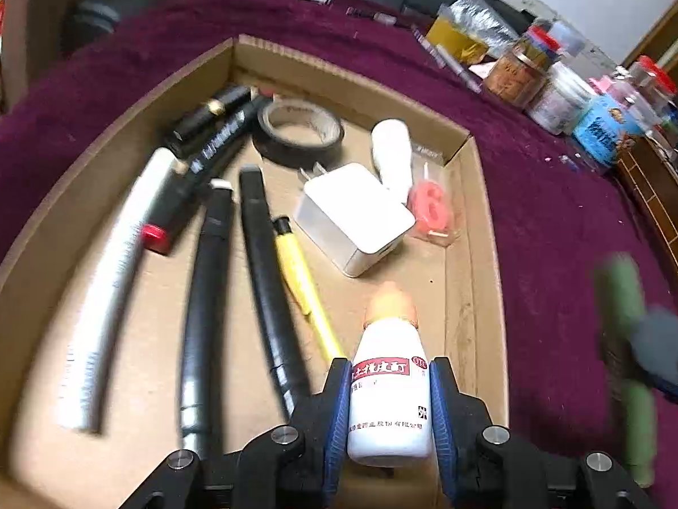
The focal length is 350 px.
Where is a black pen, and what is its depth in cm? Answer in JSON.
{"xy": [203, 334], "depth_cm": 11.7}
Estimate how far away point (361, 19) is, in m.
0.418
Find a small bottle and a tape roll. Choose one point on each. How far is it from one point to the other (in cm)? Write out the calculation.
Small bottle: pixel (389, 385), depth: about 10.1 cm
Tape roll: pixel (278, 141), depth: about 18.2 cm
Difference in the image plane: about 12.7 cm
Depth difference = 18.2 - 10.1 = 8.1 cm
Total distance = sqrt(difference in the image plane^2 + depth difference^2) = sqrt(12.7^2 + 8.1^2) = 15.1 cm
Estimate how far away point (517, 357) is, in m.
0.203
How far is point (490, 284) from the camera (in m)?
0.175
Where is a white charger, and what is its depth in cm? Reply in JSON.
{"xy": [345, 208], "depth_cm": 16.5}
